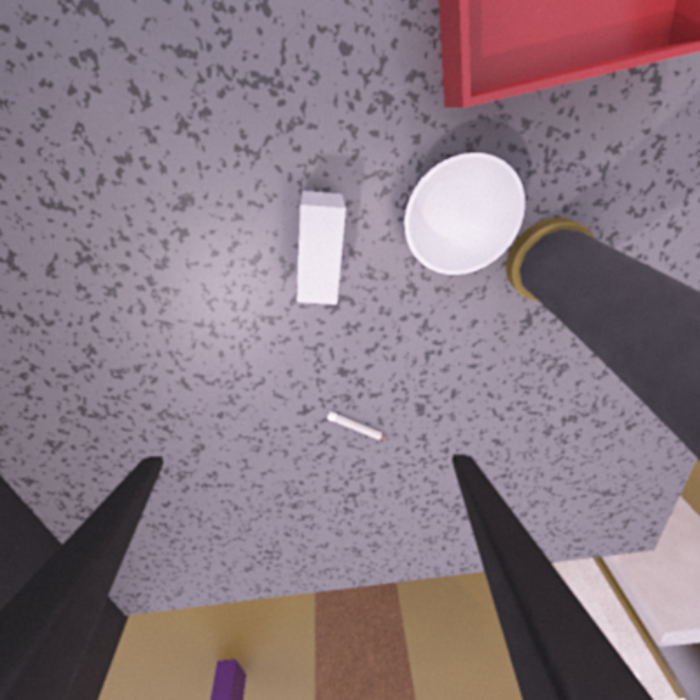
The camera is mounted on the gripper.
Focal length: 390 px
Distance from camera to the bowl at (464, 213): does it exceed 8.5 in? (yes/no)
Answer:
Yes.
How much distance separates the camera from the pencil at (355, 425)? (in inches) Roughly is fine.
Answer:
Around 21 in.
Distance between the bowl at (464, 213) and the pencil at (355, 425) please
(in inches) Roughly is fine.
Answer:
Around 12 in.
